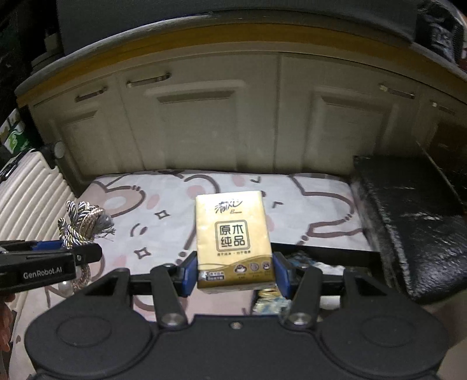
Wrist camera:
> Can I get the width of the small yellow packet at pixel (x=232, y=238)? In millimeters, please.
49 mm
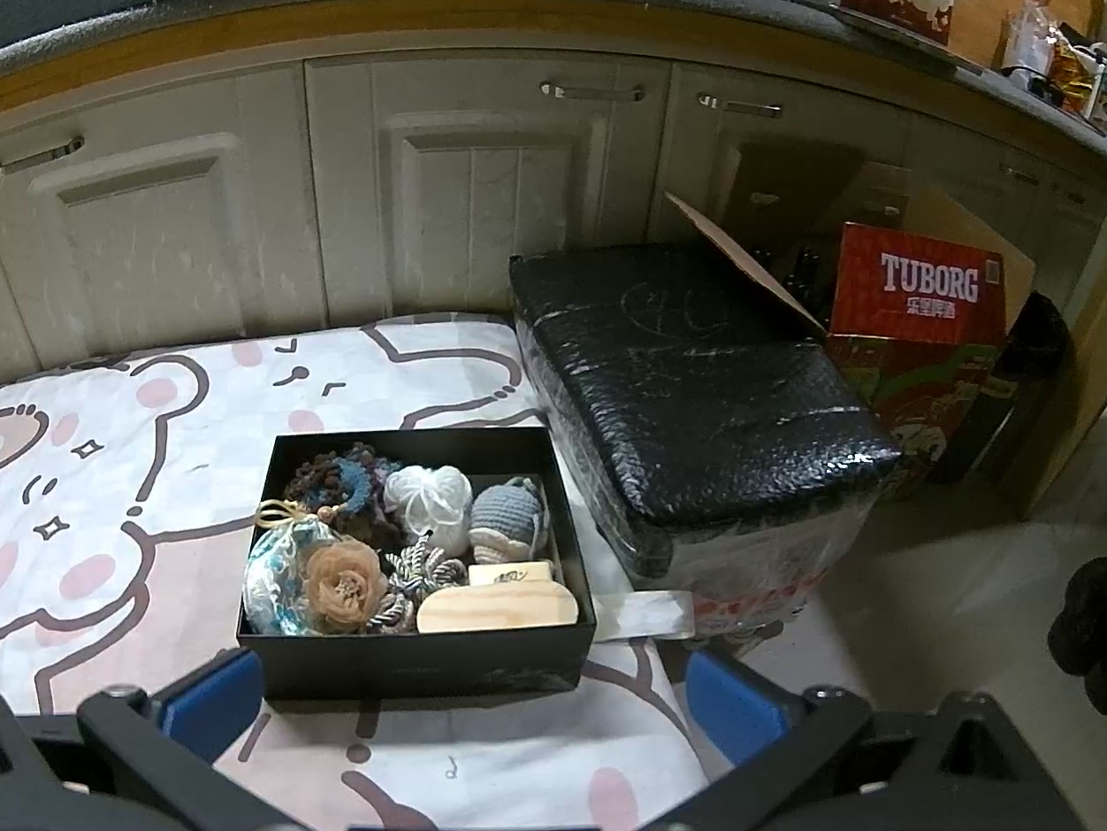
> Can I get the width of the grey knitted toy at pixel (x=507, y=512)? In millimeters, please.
54 mm
